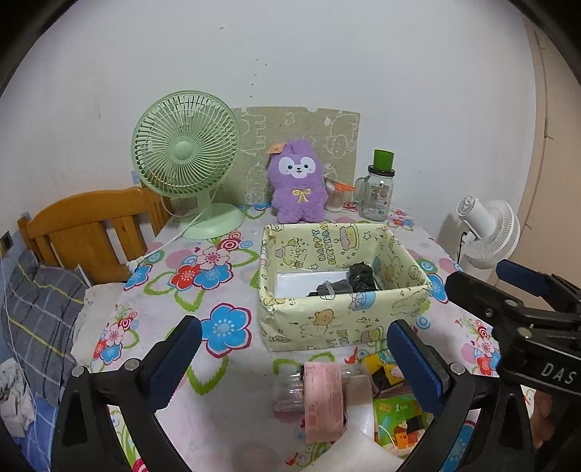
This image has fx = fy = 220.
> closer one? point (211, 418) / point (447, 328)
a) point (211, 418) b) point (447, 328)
a
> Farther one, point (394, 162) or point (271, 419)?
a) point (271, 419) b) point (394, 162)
b
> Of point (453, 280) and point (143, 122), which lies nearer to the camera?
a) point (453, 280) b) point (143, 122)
a
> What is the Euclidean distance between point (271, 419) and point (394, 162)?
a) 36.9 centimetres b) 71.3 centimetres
b
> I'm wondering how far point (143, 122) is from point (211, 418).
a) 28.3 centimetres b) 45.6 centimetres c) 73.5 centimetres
b
